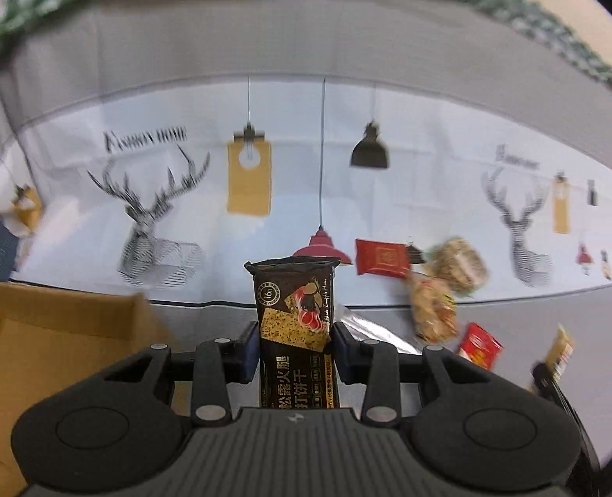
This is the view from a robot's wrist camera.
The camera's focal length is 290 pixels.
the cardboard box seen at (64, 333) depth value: 23.6 cm
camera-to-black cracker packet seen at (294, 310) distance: 13.1 cm
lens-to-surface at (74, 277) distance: 31.3 cm
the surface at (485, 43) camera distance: 29.8 cm
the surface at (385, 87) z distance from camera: 33.6 cm
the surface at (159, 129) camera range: 33.7 cm
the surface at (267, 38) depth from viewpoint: 28.9 cm
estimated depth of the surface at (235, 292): 33.2 cm
